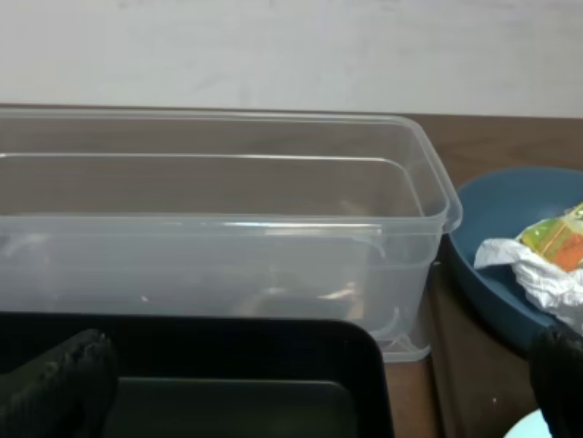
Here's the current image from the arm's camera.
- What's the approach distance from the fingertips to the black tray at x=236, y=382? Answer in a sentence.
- In the pointing direction, the distance still to close between the jaws and the black tray at x=236, y=382 is 122 millimeters.
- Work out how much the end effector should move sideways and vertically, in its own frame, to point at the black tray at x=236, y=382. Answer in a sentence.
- The in-plane displacement from the gripper axis to the black tray at x=236, y=382 amounts to 47 millimeters left and 148 millimeters down.
